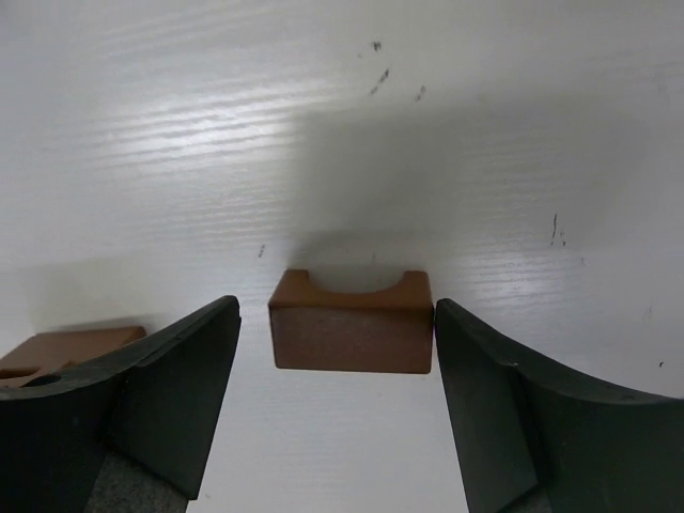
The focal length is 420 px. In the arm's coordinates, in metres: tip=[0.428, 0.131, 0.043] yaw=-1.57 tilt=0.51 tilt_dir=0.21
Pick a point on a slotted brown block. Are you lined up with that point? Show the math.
Slotted brown block: pixel (324, 330)
Where the gripper would land: (335, 307)
Offset right in the image ~ -0.004 m
Offset up in the image ~ -0.009 m
Image right, in the arm's axes = (cos(yaw), sin(yaw)) = (cos(-1.57), sin(-1.57)) = (0.001, -1.000)
Image up, in the arm's axes = (-sin(yaw), cos(yaw)) = (1.000, 0.001)
Move = offset right * image right + offset up * image up = -0.004 * (0.001, -1.000) + (-0.009) * (1.000, 0.001) = (-0.009, 0.004) m
Goal = tip + move = (0.428, 0.131) + (-0.009, 0.004) = (0.419, 0.135) m
Distance to move = sqrt((-0.009)**2 + 0.004**2) = 0.010 m
Lined up (within 0.02 m)? 0.010 < 0.02, so yes
